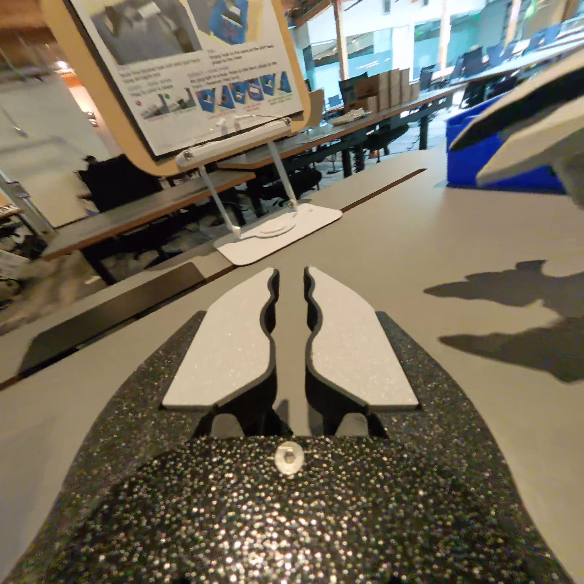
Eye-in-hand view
(1) What's the spatial distance between the point at <180, 368> and the point at <32, 522>?
[1] 7.6 cm [2] 21.6 cm [3] 12.8 cm [4] 4.5 cm
Solution: [2] 21.6 cm
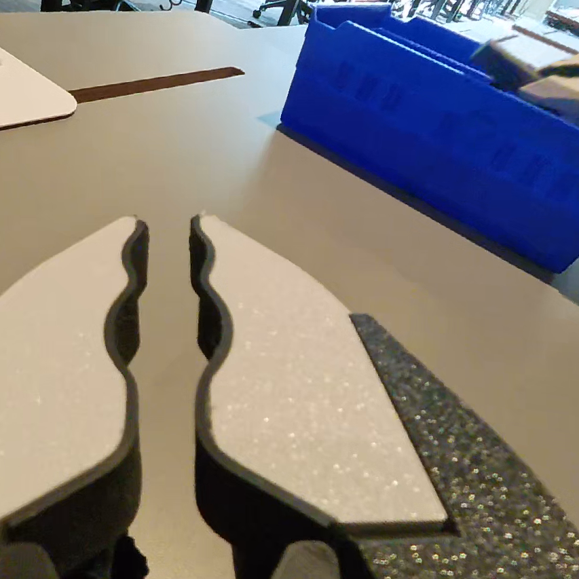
(2) What's the spatial distance between the point at <420, 152> and the point at <123, 437>?
[1] 27.3 cm [2] 44.4 cm
Solution: [2] 44.4 cm
